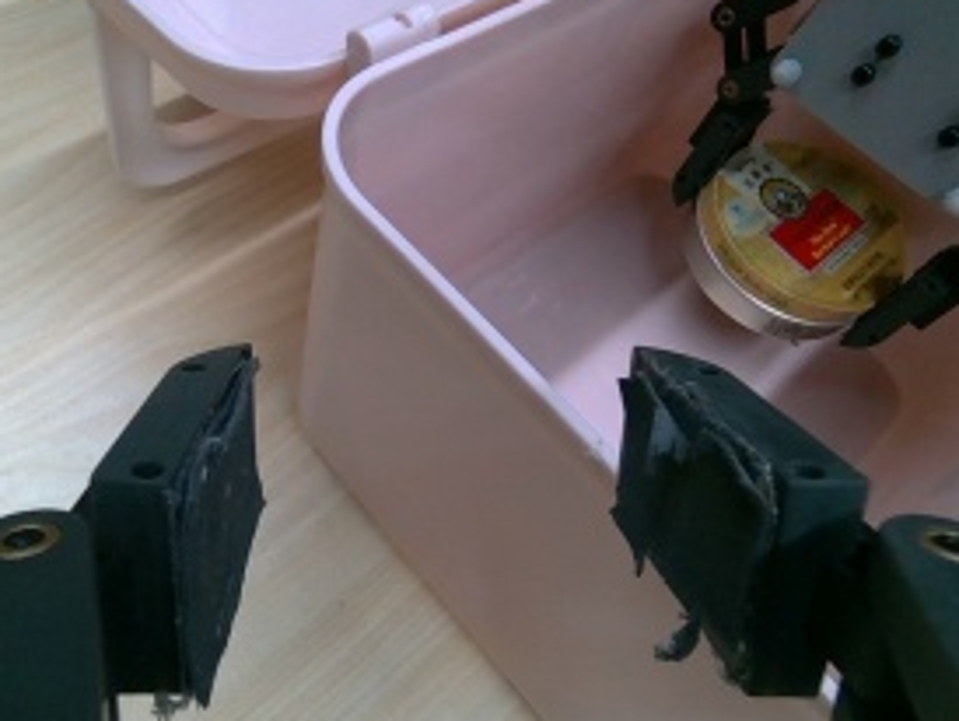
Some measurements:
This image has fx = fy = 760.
**Question:** Ignoring the half of the frame that the round tin at (796, 236) is missing from, which half remains to look at, left or right?
**Answer:** Right

**Question:** If you ran np.fliplr on the photo, which side would the lid at (239, 12) appear on, left or right?
**Answer:** Right

